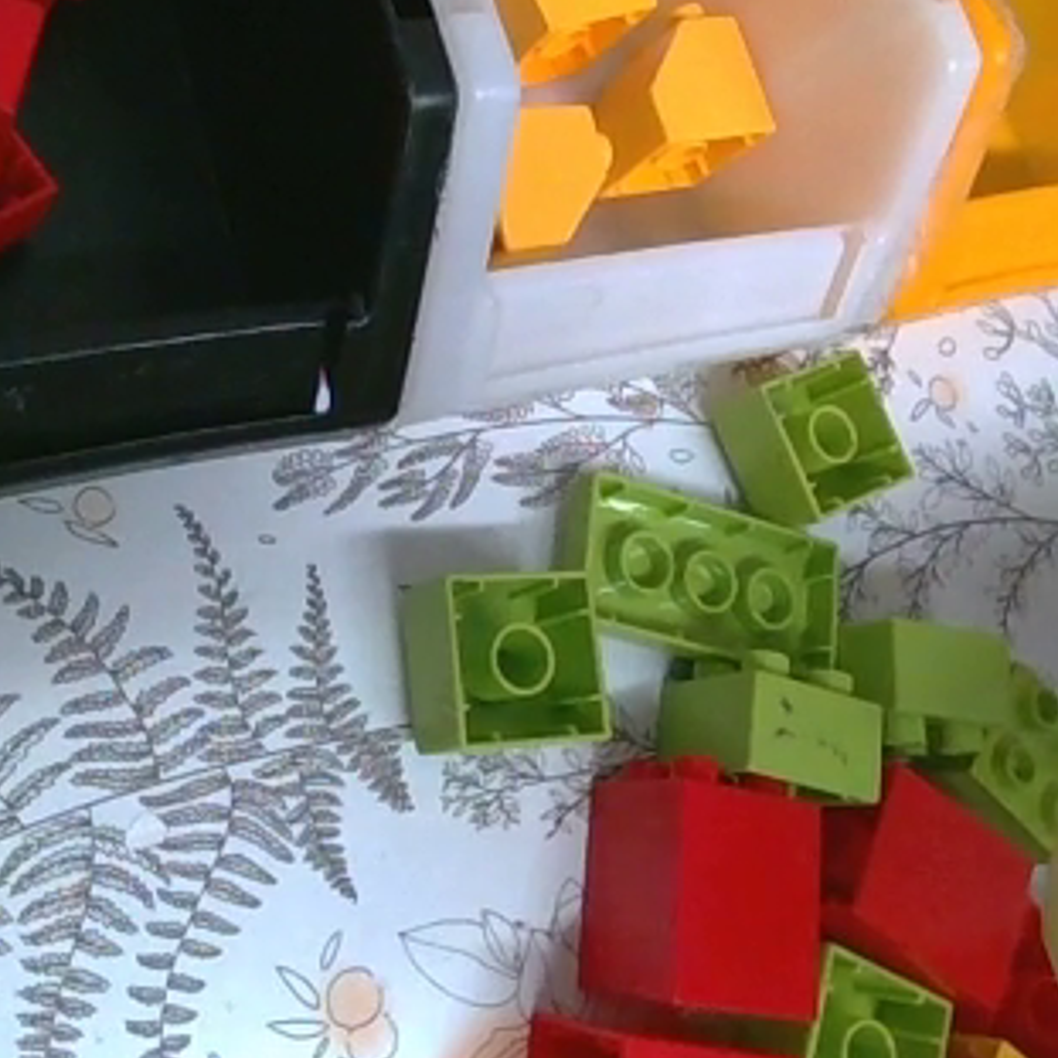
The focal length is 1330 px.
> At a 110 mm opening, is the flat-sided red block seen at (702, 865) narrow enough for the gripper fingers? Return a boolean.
True
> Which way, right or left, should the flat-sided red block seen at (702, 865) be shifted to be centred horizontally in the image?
left
